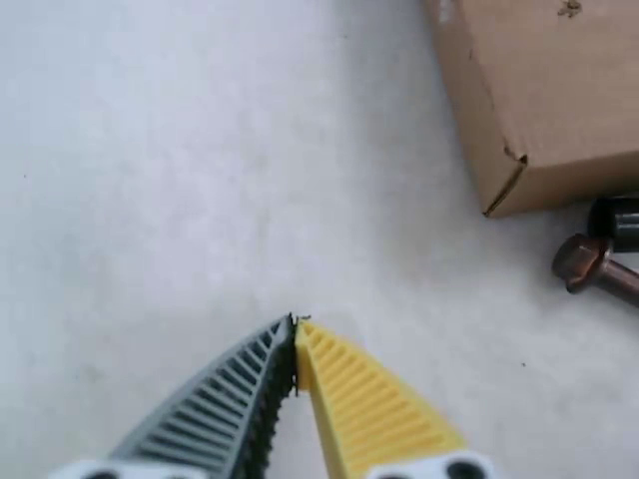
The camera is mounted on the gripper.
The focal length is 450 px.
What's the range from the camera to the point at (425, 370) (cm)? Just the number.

14.9

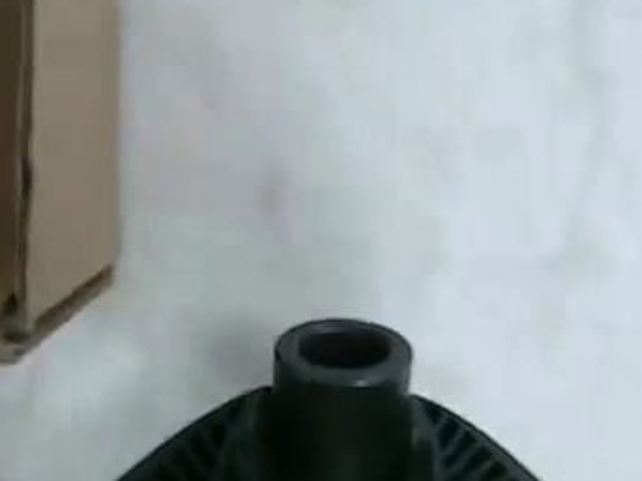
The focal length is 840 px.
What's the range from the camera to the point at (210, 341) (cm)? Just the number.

13.9

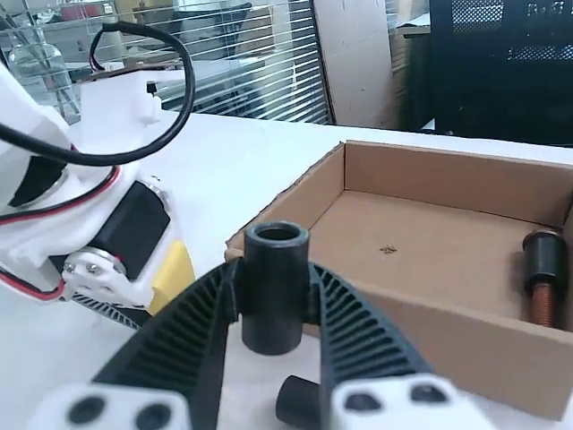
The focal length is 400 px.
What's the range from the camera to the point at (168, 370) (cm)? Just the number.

8.3

